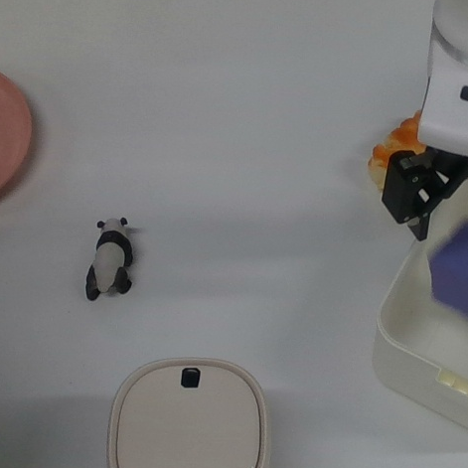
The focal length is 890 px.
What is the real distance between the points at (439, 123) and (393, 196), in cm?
14.9
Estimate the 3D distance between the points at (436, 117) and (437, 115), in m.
0.001
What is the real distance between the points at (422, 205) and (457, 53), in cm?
16.3
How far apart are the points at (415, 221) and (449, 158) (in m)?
0.075
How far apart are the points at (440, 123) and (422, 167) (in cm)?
11.1
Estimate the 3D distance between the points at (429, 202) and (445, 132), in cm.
14.6
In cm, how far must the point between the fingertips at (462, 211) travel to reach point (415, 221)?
6.0
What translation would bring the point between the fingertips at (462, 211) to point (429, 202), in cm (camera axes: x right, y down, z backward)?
-3.9, -0.1, 6.0
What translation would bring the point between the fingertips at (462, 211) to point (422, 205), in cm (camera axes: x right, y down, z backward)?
-4.4, 0.1, 5.8
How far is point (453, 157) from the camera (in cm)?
66.9
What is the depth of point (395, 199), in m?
0.708
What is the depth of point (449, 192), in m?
0.695
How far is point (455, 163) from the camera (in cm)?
67.7
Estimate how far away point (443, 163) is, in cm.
67.0
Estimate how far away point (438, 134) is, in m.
0.565
